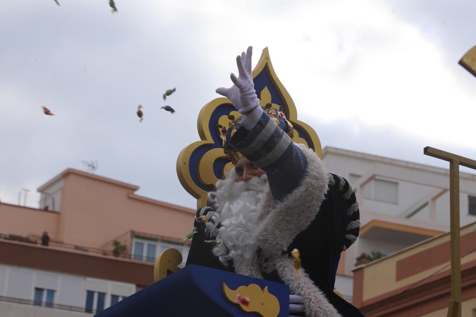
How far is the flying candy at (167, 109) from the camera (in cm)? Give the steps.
Opposite edges: (161, 106), (174, 112)
Real size: about 10.6 cm
Apparent size = sqrt((174 - 161)^2 + (112 - 106)^2) = 14 px
Focal length: about 890 px
Distance from the camera = focal length * real size / apparent size = 890 * 10.6 / 14 = 673.9 cm
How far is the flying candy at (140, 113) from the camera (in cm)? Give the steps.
Opposite edges: (139, 104), (141, 122)
Real size: about 12.6 cm
Apparent size = sqrt((141 - 139)^2 + (122 - 104)^2) = 18 px
Distance from the camera = focal length * real size / apparent size = 890 * 12.6 / 18 = 623.0 cm
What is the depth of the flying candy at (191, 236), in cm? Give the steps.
Opposite edges: (183, 240), (197, 232)
Real size: about 11.2 cm
Apparent size = sqrt((197 - 183)^2 + (240 - 232)^2) = 16 px
Distance from the camera = focal length * real size / apparent size = 890 * 11.2 / 16 = 623.0 cm
